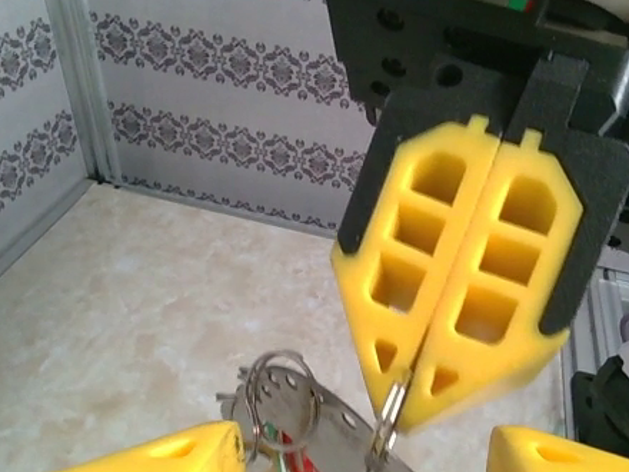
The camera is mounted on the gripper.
Judging by eye, the strap seen at (343, 431) is 125 millimeters from the camera.
Judging by eye, the surface at (552, 33) is 117 millimeters from the camera.
Judging by eye, the surface at (545, 271) is 107 millimeters from the camera.
Judging by eye, the surface at (400, 442) is 579 millimeters from the camera.
Judging by eye, the surface at (528, 442) is 79 millimeters from the camera.
Judging by eye, the surface at (209, 56) is 784 millimeters from the camera.
The distance between the lens and the surface at (469, 87) is 120 millimeters.
